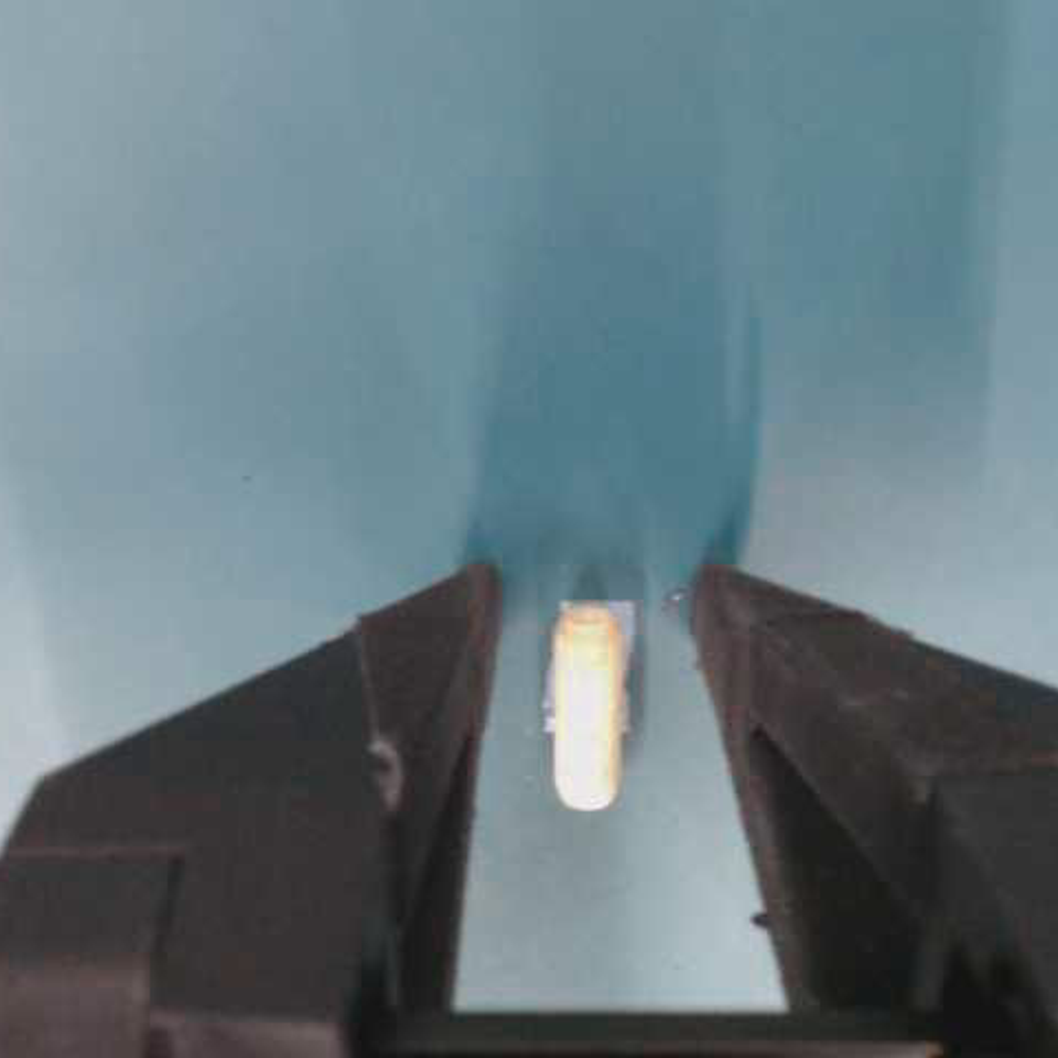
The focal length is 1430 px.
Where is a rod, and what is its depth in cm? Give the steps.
Pixel: (589, 706)
Opposite edges: (583, 810), (591, 601)
Span in pixels = sqrt((591 - 583)^2 + (810 - 601)^2) = 209 px
Physical span ≈ 2.4 cm
Depth = focal length * physical span / span in pixels = 1430 * 2.4 / 209 = 16.4 cm
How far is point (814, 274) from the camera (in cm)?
15.2
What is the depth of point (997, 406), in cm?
15.7
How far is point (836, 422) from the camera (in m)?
0.157
